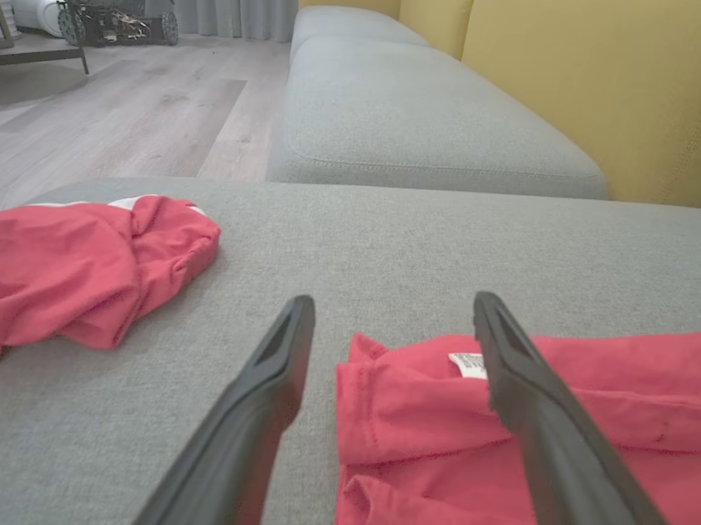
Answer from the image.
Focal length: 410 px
Question: Length of the straight line joining the yellow backrest near (x=675, y=62) and the wood floor near (x=66, y=129) (cm)? A rough figure will do. Number only.
Answer: 178

Question: Depth to the yellow backrest near (x=675, y=62), please. In cm, please. A rough figure will do. Number only.
Answer: 57

Question: Is the spot at (x=602, y=101) or is the wood floor near (x=66, y=129) the farther one from the camera?
Answer: wood floor near (x=66, y=129)

Question: Is the gap between the camera and the spot at (x=114, y=499) smaller than 40 centimeters? Yes or no?
Answer: Yes

Question: Is the camera more than 10 centimeters away from the spot at (x=624, y=377)? Yes or no?
Answer: Yes

Question: The spot at (x=521, y=177) closer than the spot at (x=285, y=16)? Yes or no?
Answer: Yes

